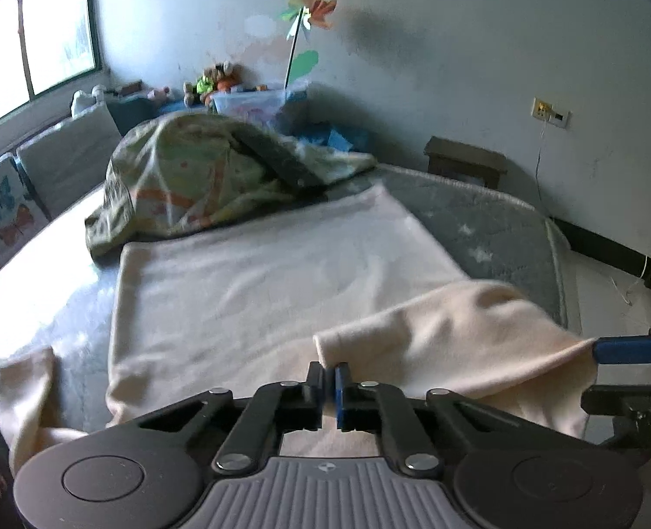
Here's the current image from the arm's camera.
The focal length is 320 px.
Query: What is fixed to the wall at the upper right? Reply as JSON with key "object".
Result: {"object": "electrical outlet"}
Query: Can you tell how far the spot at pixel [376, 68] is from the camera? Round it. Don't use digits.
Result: One hundred twenty-nine centimetres.
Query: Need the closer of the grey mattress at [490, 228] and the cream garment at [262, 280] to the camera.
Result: The cream garment.
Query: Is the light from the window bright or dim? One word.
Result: Bright
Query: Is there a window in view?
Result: Yes, at the upper left.
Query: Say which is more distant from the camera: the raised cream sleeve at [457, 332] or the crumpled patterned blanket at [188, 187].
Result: The crumpled patterned blanket.
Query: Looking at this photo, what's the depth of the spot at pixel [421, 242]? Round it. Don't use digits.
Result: Twenty-eight centimetres.
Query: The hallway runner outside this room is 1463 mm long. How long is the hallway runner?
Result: 1463 mm long
